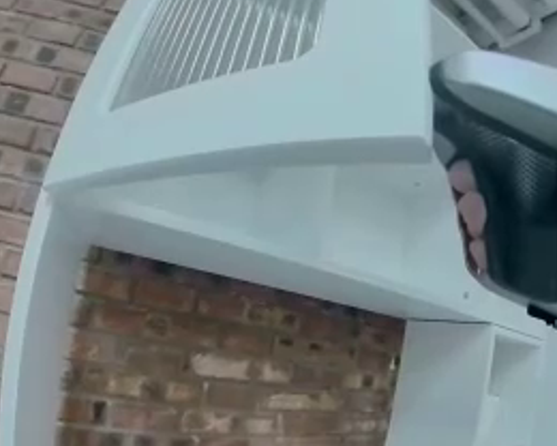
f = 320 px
Compare point (80, 202) with point (521, 359): which one is closer to the camera? -> point (80, 202)
What is the Euclidean distance between point (532, 337) and point (7, 247) (cm)? Digits only. -> 108.7
What depth would a depth sensor at the camera report for point (532, 387) (cm)? Digits only. -> 58.8
From the camera, how far is point (7, 247) (cm)? Digits only. -> 47.5
Is point (221, 337) nearer to the camera than point (483, 136), or the other way round? -> point (483, 136)
From where this photo was taken, how far away is point (532, 337) (cm)? Digits only. -> 59.1
Give me the direct distance from point (221, 337) to point (80, 202). (in cm) Digits only. -> 41.3
